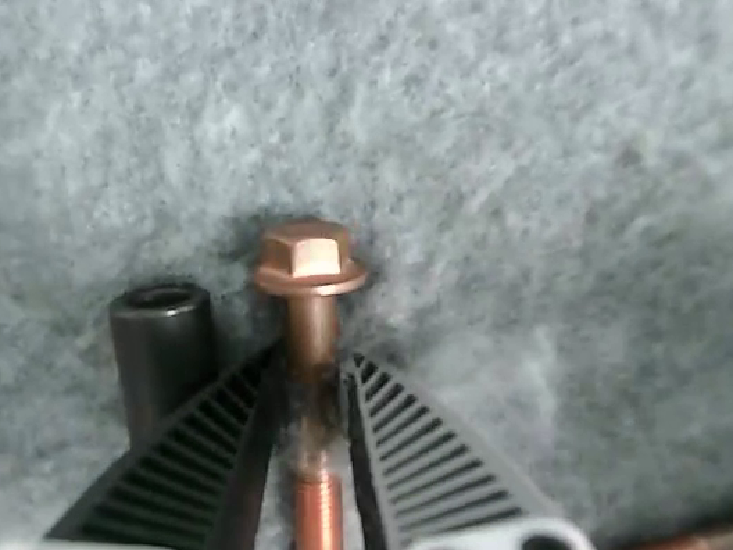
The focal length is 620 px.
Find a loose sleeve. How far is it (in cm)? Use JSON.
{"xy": [164, 346], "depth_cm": 10.4}
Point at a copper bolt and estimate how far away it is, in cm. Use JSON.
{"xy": [308, 268], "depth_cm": 9.7}
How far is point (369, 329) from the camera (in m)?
0.117
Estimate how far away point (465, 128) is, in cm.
10.6
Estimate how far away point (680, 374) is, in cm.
11.4
